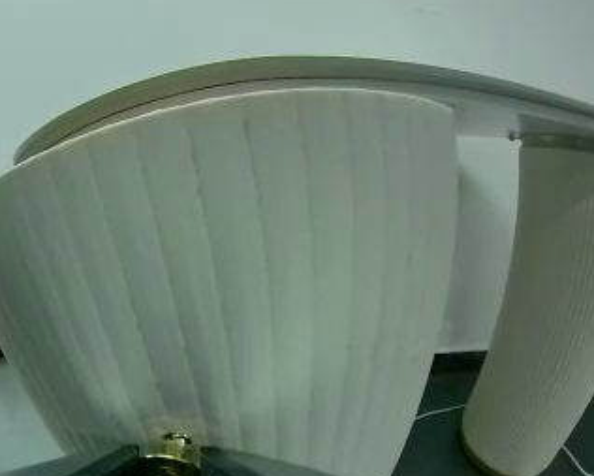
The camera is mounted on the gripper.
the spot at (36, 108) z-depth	690 millimetres.
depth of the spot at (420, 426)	749 millimetres.
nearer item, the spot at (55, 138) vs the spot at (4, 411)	The spot at (55, 138).
